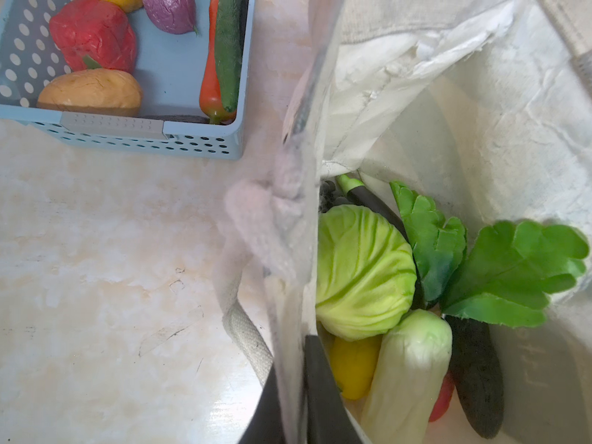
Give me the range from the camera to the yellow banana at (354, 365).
The yellow banana at (354, 365) sits about 0.211 m away.
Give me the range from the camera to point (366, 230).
Point (366, 230) sits about 0.184 m away.
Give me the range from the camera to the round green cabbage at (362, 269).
The round green cabbage at (362, 269) sits about 0.175 m away.
